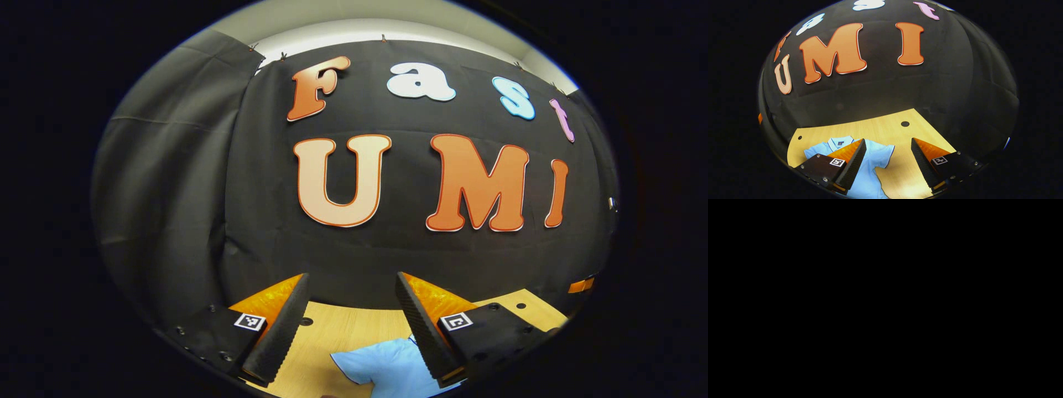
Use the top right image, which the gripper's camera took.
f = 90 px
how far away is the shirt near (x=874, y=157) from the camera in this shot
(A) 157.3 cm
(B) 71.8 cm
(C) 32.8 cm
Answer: C
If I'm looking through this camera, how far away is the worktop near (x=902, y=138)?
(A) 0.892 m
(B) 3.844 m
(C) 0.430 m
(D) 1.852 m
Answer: C
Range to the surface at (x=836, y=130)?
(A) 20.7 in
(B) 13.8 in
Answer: A
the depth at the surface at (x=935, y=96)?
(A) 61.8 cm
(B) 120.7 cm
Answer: A
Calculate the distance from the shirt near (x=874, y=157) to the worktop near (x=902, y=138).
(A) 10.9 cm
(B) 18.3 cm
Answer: B
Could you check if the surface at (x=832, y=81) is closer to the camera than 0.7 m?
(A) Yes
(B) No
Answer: A
